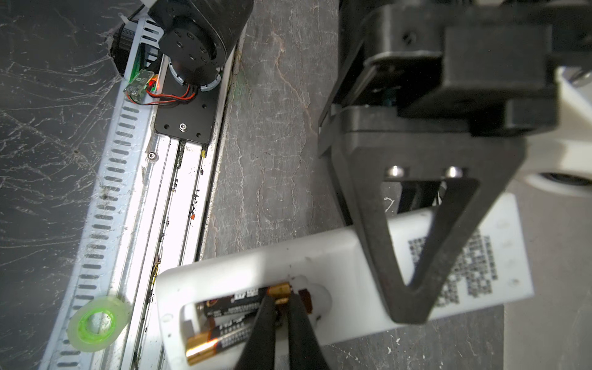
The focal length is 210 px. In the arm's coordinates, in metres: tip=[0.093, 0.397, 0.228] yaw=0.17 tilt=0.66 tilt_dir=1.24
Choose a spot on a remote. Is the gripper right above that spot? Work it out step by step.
Remote: pixel (336, 256)
Spot straight below the gripper: (227, 238)
Gap right in the image: about 0.025 m
Gap up in the image: about 0.020 m, ignoring height (the point only appears below the landing spot because of the viewpoint)
Image right, in the arm's axes = (cos(yaw), sin(yaw)) = (cos(0.17), sin(0.17)) = (0.986, 0.169)
Image up, in the arm's axes = (-sin(yaw), cos(yaw)) = (-0.169, 0.986)
Move = gap right * image right + gap up * image up = 0.025 * (0.986, 0.169) + 0.020 * (-0.169, 0.986) = (0.021, 0.024) m
Target = tip + move = (0.093, 0.397) + (0.021, 0.024) = (0.114, 0.421) m
Distance to move = sqrt(0.021^2 + 0.024^2) = 0.032 m
Lined up (within 0.02 m)? 0.032 >= 0.02, so no
